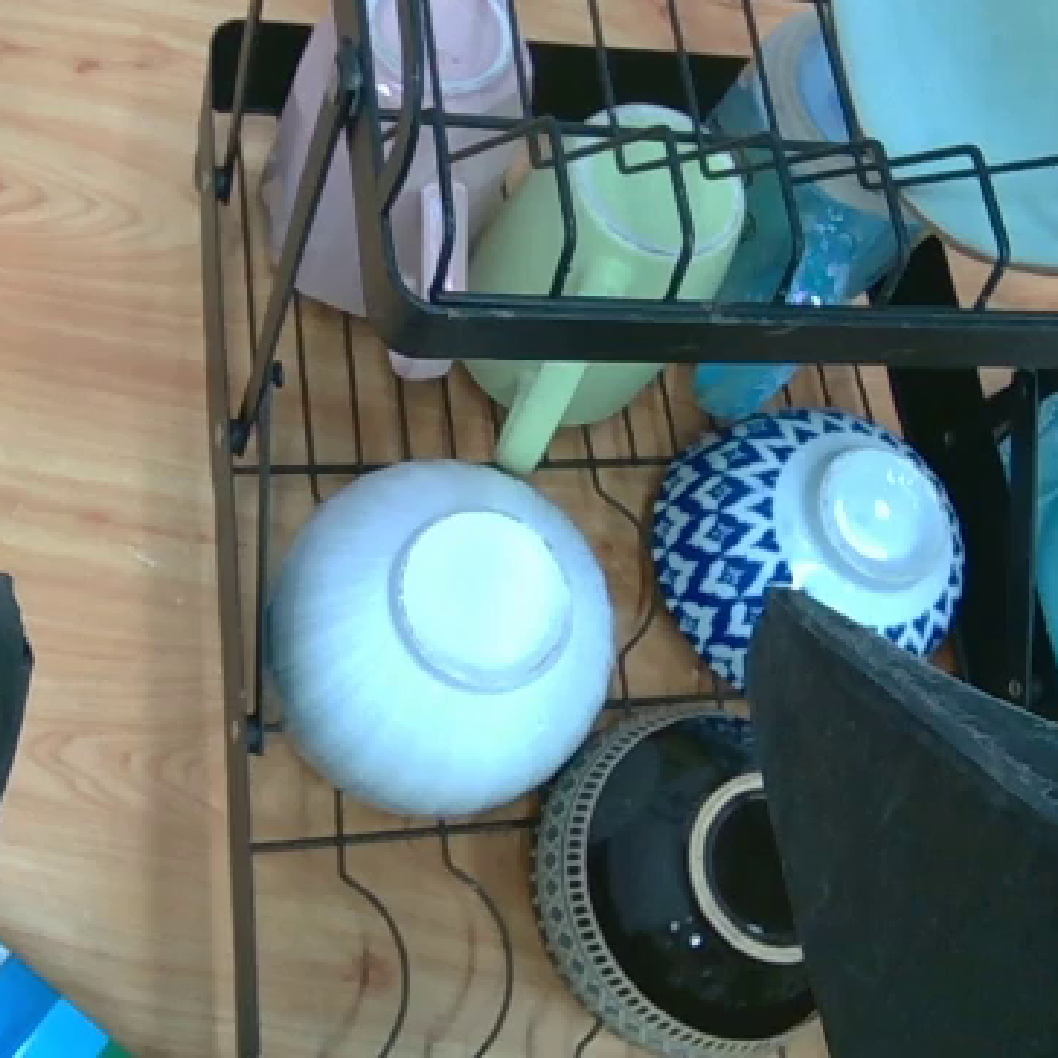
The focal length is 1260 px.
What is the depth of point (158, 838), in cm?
41.3
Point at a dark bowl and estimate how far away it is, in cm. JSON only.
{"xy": [661, 876], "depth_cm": 36.6}
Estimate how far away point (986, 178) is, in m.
0.276
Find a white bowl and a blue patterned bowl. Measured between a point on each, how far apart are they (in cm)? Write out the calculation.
White bowl: pixel (440, 655), depth ≈ 36.2 cm
Blue patterned bowl: pixel (806, 510), depth ≈ 42.1 cm
Difference across the image ≈ 13.1 cm
Depth difference = 42.1 - 36.2 = 5.9 cm
Straight-line distance = √(difference across the image² + depth difference²) = √(13.1² + 5.9²) = 14.4 cm
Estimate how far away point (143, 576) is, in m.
0.442
